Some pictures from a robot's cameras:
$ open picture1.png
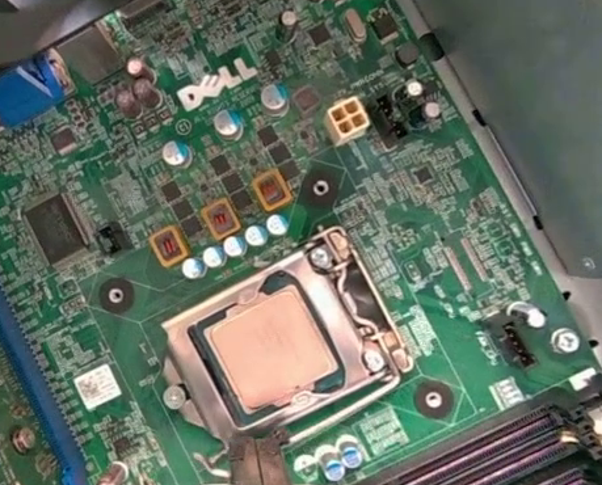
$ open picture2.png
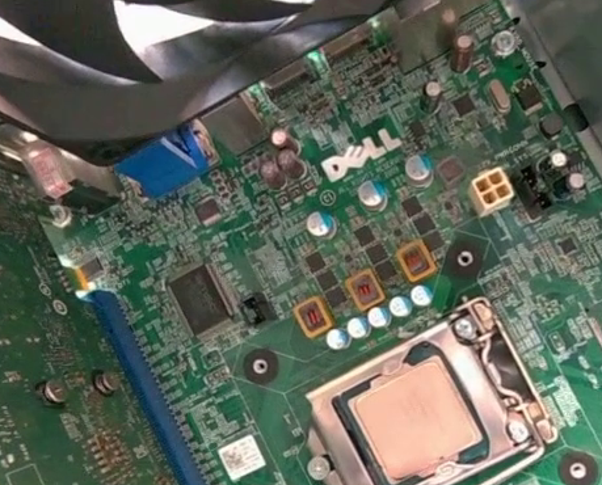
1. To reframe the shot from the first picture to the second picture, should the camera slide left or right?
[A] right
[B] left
[B]
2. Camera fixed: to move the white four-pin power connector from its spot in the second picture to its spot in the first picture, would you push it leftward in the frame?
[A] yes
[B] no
[A]
